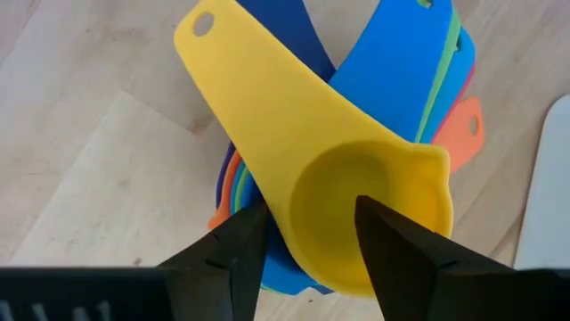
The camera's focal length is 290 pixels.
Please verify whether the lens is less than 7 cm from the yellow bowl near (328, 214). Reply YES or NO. NO
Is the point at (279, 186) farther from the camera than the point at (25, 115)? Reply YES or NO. NO
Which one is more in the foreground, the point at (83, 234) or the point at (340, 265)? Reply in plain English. Looking at the point at (83, 234) and the point at (340, 265), what sits nearer the lens is the point at (340, 265).
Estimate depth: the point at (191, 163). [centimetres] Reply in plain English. The camera depth at the point at (191, 163) is 16.2 cm.
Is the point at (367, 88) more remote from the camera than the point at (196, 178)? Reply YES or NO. NO
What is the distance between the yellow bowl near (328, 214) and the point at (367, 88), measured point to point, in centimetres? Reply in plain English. A string stretched from the yellow bowl near (328, 214) to the point at (367, 88) would measure 4.8 cm.
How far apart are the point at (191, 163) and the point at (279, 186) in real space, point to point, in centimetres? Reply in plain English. Measured point to point, the point at (191, 163) and the point at (279, 186) are 8.6 cm apart.
